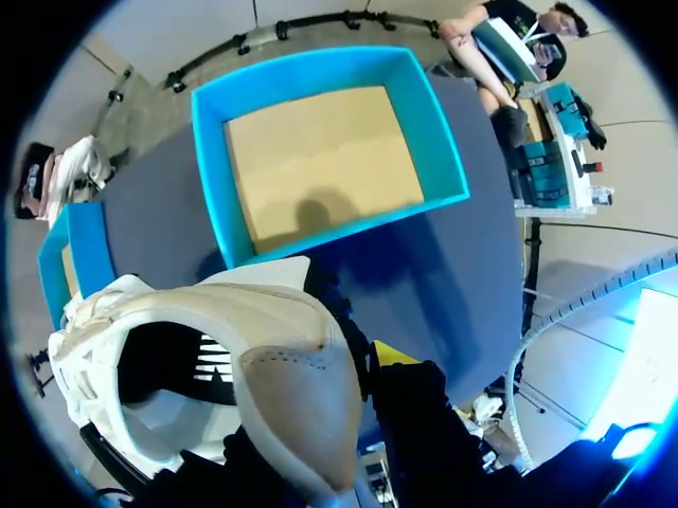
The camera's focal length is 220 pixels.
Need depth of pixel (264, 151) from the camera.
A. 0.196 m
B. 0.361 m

B

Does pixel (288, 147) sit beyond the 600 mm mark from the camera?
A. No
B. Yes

A

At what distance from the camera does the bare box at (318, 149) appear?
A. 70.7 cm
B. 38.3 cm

B

